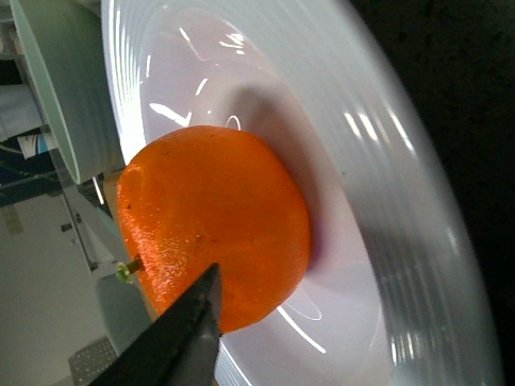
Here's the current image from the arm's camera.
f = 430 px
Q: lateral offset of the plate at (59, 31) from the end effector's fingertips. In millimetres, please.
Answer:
Left 145 mm
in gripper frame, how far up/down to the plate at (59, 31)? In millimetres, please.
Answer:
Up 21 mm
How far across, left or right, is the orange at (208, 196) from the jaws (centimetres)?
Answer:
Left 3.1 cm
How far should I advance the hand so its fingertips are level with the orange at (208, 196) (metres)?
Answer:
0.030 m
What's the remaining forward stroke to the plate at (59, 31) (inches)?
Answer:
7.3 in
